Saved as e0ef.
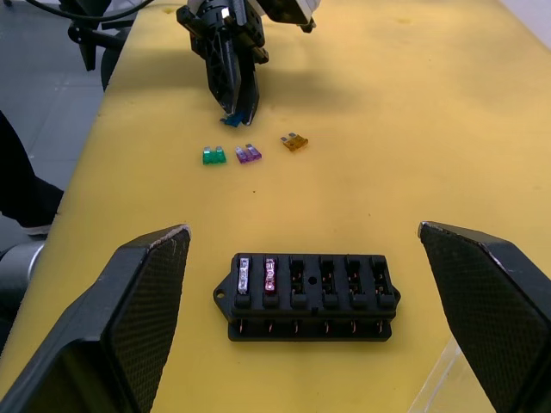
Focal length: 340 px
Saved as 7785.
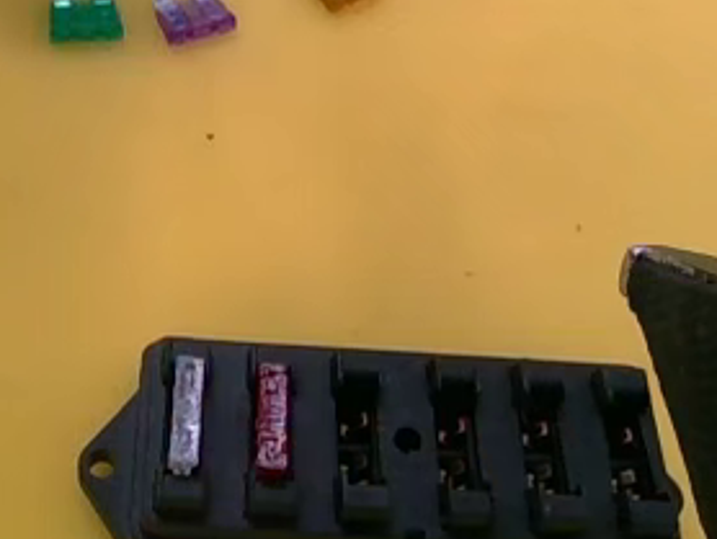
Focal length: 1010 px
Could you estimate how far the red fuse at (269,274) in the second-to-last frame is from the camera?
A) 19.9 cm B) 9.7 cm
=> A
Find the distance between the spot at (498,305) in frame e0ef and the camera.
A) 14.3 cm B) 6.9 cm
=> B
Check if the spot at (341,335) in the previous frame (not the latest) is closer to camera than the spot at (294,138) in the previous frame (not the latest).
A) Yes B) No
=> A
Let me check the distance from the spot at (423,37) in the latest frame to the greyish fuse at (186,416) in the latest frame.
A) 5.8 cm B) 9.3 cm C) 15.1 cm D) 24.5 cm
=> C
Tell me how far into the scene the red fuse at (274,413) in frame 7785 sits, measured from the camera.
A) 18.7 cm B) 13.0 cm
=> A
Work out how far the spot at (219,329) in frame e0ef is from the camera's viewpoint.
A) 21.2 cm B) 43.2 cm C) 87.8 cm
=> A
